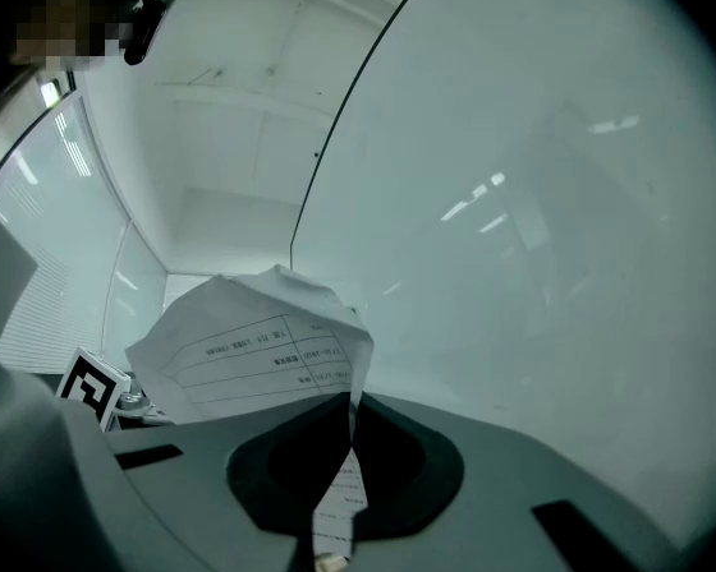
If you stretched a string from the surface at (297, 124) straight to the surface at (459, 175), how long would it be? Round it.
2.7 m
